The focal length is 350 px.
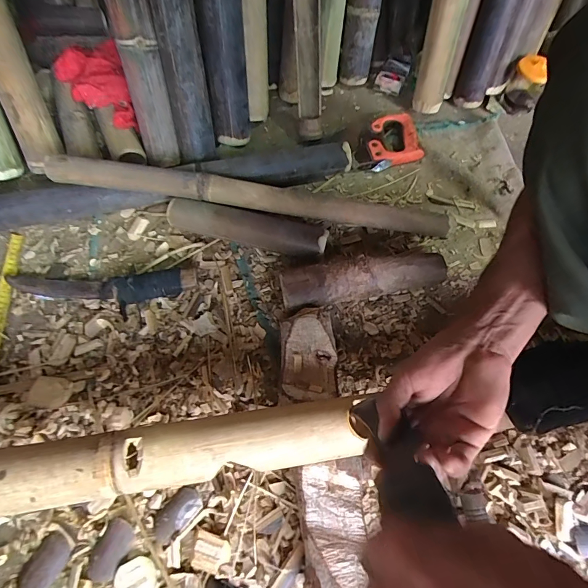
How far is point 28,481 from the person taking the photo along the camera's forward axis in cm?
34.0

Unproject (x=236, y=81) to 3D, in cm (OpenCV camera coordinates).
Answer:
(-10.1, -37.9, 62.9)

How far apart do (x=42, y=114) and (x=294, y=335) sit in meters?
0.549

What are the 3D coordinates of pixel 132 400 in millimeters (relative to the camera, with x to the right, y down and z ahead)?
(-221, 146, 482)

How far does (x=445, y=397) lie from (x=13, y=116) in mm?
744

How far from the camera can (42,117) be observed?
579mm

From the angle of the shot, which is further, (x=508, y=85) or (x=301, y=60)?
(x=508, y=85)

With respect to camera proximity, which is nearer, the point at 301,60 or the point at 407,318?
the point at 407,318

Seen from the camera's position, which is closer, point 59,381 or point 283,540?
point 283,540

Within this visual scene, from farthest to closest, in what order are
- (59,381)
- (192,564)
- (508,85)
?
1. (508,85)
2. (59,381)
3. (192,564)

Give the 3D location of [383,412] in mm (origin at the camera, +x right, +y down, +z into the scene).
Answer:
(81, 107, 320)

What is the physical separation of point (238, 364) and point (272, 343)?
0.192 ft

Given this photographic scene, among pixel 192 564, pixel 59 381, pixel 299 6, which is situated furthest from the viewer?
pixel 299 6

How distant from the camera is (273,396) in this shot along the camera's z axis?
1.645ft

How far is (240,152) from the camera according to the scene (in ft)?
2.288

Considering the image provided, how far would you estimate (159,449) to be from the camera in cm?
35.8

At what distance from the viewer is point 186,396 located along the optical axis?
0.487 metres

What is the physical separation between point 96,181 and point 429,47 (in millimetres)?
678

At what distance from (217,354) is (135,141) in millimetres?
441

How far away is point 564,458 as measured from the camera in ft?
1.540

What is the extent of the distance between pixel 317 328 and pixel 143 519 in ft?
1.026

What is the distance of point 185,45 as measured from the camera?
53.0 centimetres

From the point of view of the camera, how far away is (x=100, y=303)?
1.773 feet
